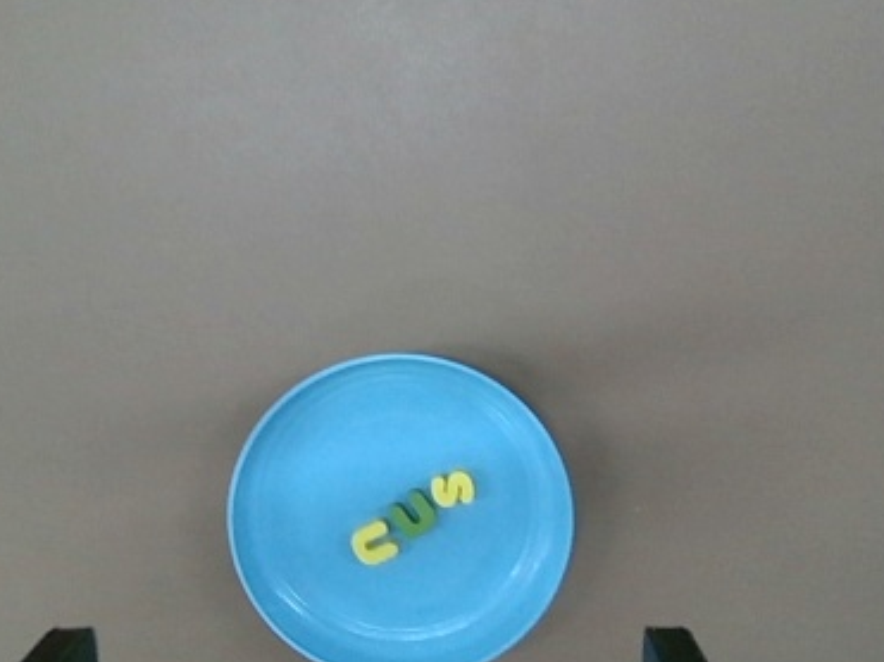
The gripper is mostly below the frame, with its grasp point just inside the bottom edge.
[request] Which way to the blue plate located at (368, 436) from the tool tip, left or right?
[reply] Left!
